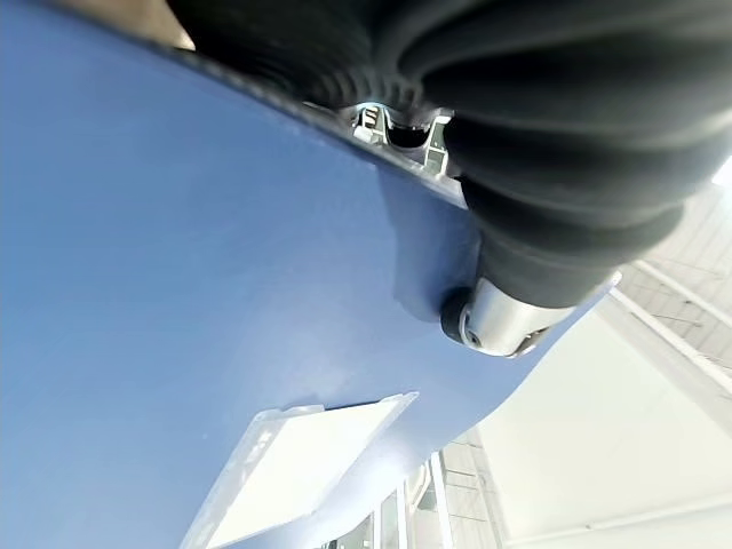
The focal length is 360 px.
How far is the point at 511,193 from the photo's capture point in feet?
0.223

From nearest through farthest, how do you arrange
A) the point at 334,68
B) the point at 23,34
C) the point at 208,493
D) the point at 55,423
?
1. the point at 23,34
2. the point at 334,68
3. the point at 55,423
4. the point at 208,493

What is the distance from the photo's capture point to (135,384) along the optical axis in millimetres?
96

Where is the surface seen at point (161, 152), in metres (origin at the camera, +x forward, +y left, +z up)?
(0.065, 0.038, 0.026)

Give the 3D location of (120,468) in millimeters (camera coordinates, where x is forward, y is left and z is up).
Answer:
(115, 81, -56)

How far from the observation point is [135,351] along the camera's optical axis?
0.293 ft

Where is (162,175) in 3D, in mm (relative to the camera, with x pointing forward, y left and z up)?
(67, 39, 22)

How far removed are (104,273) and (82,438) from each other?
0.057 meters

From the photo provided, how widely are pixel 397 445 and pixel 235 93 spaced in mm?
179

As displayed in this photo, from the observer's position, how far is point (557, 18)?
0.042 metres

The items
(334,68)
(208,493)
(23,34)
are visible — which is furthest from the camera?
(208,493)

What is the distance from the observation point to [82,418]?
9.5 centimetres

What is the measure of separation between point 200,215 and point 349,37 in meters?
0.044

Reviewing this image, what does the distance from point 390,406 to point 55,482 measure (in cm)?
11.7

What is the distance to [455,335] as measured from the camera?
0.392 ft

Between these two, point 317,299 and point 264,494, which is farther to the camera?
point 264,494

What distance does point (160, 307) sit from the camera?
8.5cm

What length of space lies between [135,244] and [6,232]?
1.9 cm

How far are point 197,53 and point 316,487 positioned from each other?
18.8cm

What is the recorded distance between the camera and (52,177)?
0.060m

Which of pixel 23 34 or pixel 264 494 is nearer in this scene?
pixel 23 34

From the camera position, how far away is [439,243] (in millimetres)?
107

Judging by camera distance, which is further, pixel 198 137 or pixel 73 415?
pixel 73 415
